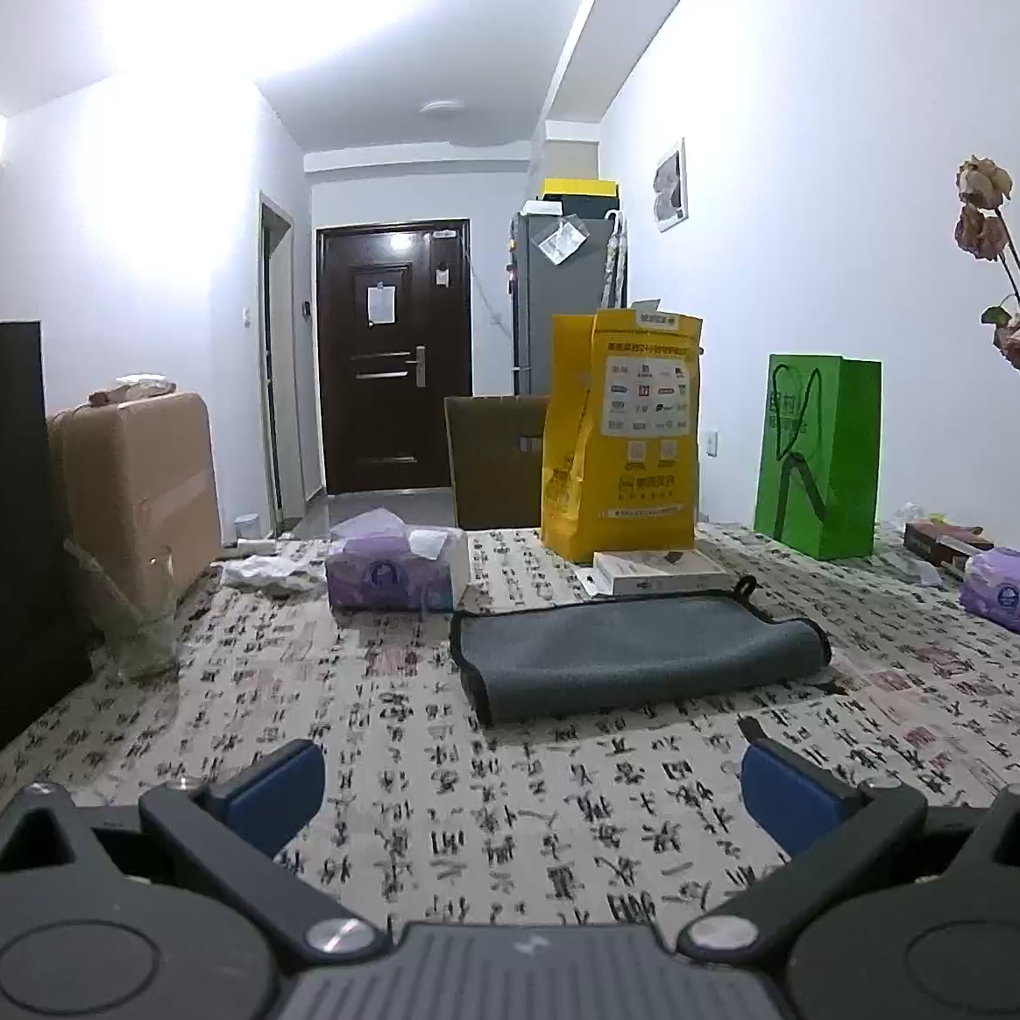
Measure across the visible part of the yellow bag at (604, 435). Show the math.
Actual size ~ 19.3 cm
Opposite edges: (544, 434), (695, 438)
Size in the image = sqrt((695 - 544)**2 + (438 - 434)**2) = 151 px
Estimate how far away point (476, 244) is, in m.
4.47
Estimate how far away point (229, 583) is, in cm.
74.7
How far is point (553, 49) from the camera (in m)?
2.54
